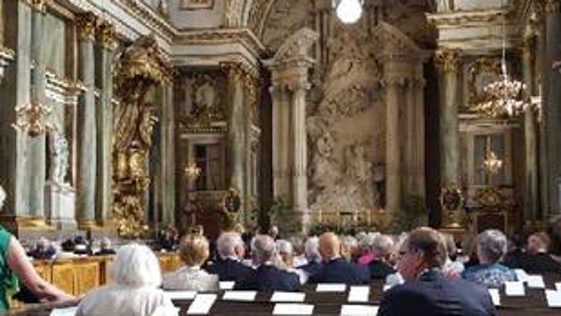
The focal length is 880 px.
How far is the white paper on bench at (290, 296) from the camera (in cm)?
554.3
